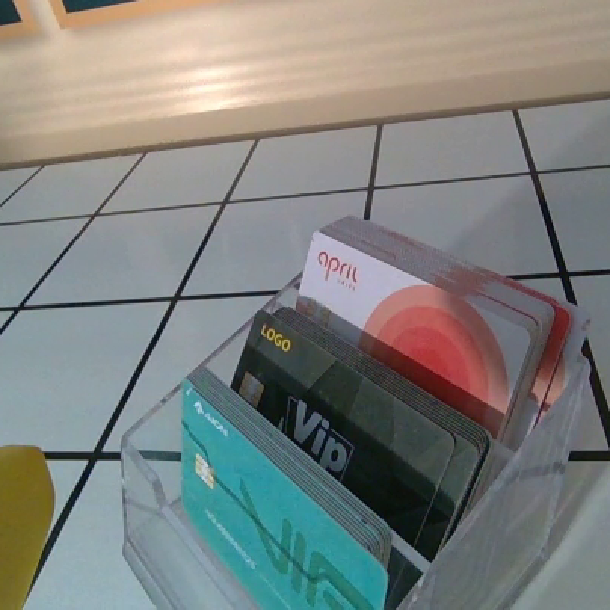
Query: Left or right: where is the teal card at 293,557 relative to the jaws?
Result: Left.
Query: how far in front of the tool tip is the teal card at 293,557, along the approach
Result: Approximately 3.7 centimetres.
